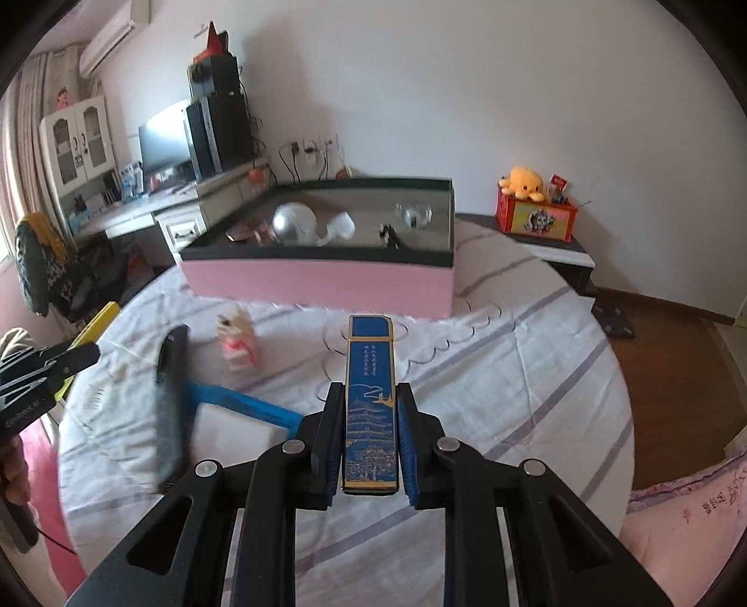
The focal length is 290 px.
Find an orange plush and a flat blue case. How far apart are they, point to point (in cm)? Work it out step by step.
Orange plush: pixel (523, 185), depth ≈ 89.7 cm
Flat blue case: pixel (370, 402), depth ≈ 10.3 cm
Difference in the image plane ≈ 80.8 cm
Depth difference = 89.7 - 10.3 = 79.4 cm
Total distance = √(difference in the image plane² + depth difference²) = √(80.8² + 79.4²) = 113.3 cm
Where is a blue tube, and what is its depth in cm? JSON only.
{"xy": [243, 404], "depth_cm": 16.4}
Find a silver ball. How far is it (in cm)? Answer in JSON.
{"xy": [293, 223], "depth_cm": 25.9}
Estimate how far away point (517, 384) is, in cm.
16.6
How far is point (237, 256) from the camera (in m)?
0.24
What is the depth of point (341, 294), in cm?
23.5
